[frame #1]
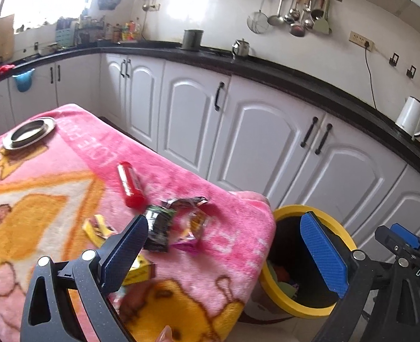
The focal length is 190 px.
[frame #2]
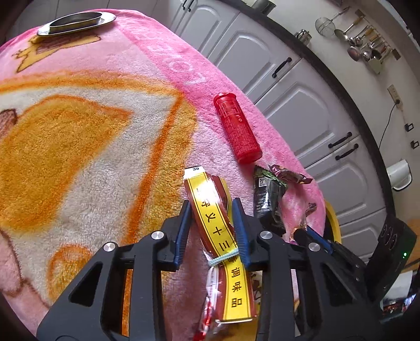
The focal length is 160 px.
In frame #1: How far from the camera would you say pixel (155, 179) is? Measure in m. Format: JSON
{"answer_m": 0.334}

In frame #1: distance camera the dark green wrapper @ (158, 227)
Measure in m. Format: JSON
{"answer_m": 0.238}

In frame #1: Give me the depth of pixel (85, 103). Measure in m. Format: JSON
{"answer_m": 1.259}

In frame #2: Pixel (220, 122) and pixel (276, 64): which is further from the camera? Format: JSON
{"answer": "pixel (276, 64)"}

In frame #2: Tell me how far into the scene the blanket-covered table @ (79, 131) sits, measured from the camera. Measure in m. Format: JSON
{"answer_m": 0.103}

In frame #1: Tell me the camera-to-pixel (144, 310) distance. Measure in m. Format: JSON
{"answer_m": 0.158}

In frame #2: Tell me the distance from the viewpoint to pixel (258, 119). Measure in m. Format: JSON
{"answer_m": 0.250}

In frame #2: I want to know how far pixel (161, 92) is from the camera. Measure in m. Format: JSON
{"answer_m": 0.170}

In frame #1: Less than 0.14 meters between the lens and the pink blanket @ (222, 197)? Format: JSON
{"answer": false}

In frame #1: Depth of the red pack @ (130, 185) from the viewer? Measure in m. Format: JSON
{"answer_m": 0.277}

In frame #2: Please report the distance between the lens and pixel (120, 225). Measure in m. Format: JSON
{"answer_m": 0.094}

